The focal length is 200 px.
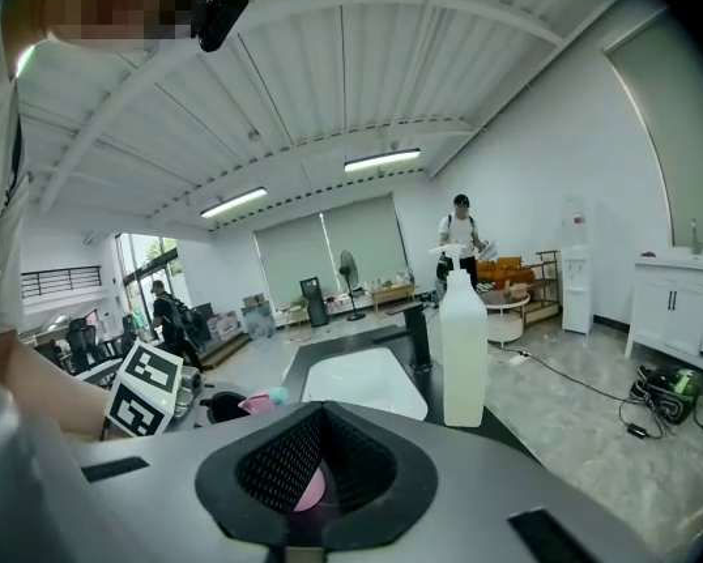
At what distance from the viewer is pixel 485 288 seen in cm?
248.4

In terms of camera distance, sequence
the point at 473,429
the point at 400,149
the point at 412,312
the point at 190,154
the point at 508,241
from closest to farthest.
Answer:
the point at 473,429, the point at 412,312, the point at 190,154, the point at 508,241, the point at 400,149

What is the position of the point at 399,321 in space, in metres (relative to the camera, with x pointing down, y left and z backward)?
(0.613, -0.738, -2.968)

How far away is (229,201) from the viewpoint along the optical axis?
8.036 ft

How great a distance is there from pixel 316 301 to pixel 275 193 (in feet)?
7.158

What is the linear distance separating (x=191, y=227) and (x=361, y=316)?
3.882m

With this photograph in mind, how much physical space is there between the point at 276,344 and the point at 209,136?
3.176 m

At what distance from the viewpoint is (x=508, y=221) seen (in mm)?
2380

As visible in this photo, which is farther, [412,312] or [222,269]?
[222,269]

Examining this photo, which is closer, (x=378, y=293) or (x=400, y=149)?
(x=400, y=149)

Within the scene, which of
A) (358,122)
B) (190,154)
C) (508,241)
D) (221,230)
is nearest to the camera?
(190,154)

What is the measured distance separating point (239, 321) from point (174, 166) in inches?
135.80

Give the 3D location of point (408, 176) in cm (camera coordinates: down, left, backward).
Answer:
(-225.6, -124.0, -402.5)

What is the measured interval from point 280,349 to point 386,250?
2905 mm

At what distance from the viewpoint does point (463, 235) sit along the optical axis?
7.105 feet

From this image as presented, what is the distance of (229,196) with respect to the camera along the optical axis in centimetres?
282.3

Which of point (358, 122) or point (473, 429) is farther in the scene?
point (358, 122)

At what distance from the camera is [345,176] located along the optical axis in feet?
11.662

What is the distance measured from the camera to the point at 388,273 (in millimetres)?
4299

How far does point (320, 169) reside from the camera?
301.9cm

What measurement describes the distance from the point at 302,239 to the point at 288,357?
2.510m

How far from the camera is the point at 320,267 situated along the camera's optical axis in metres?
4.185

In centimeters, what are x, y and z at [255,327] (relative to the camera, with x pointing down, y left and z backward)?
(96.5, 205.8, -386.2)
